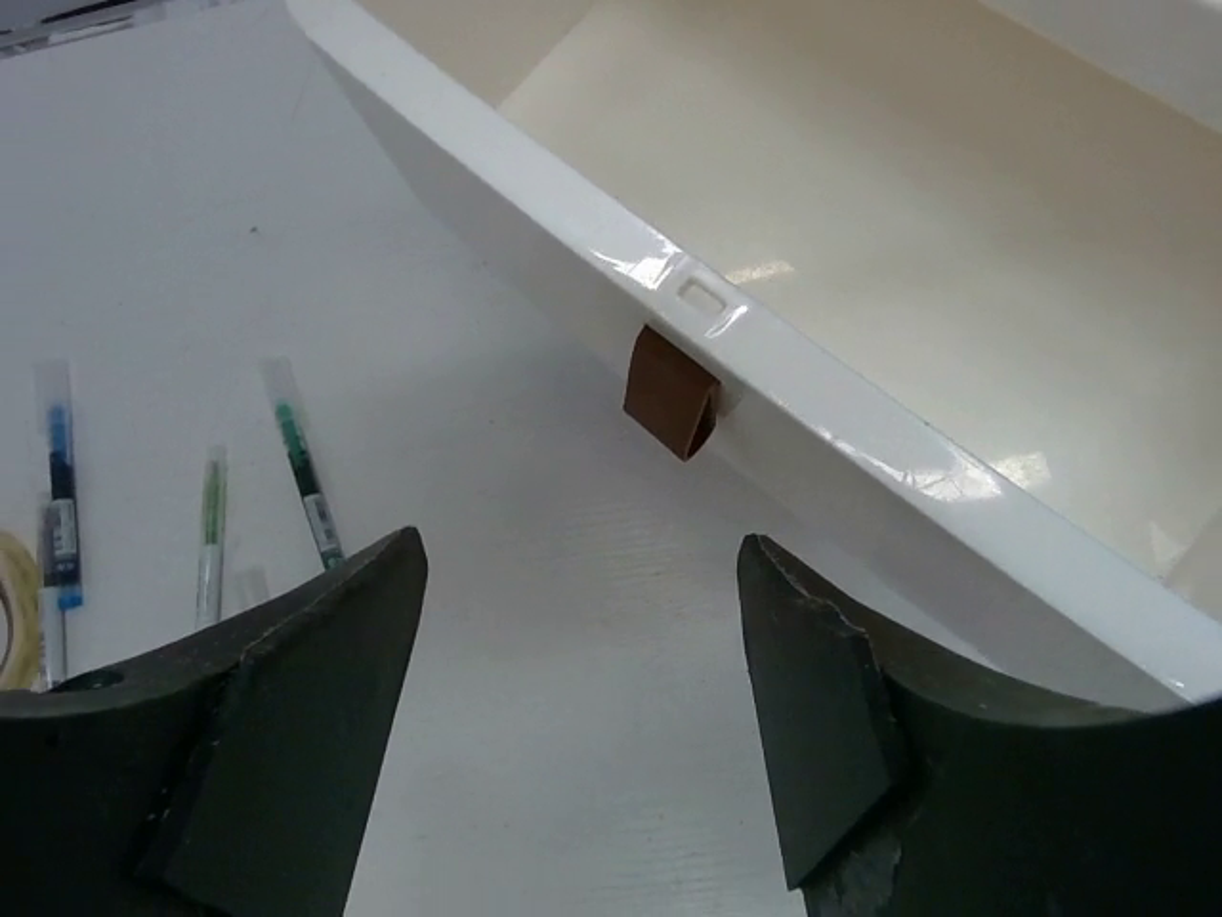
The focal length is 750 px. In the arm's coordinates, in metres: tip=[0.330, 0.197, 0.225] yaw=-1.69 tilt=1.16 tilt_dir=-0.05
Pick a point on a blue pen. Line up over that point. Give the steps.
Blue pen: at (52, 373)
Spot straight below the gripper: (669, 621)
Offset right in the image ≈ -0.348 m
Offset up in the image ≈ 0.139 m
Image right, in the arm's axes = (cos(yaw), sin(yaw)) = (cos(-1.69), sin(-1.69)) = (-0.119, -0.993)
Image up, in the arm's axes = (-sin(yaw), cos(yaw)) = (0.993, -0.119)
Move = offset right × image right + offset up × image up = -0.348 × (-0.119, -0.993) + 0.139 × (0.993, -0.119) = (0.179, 0.329) m
New position = tip + move = (0.330, 0.197) + (0.179, 0.329) = (0.509, 0.526) m
Length of the move = √(0.179² + 0.329²) = 0.375 m
Lined up before the move (within 0.02 m)? 0.375 ≥ 0.02, so no
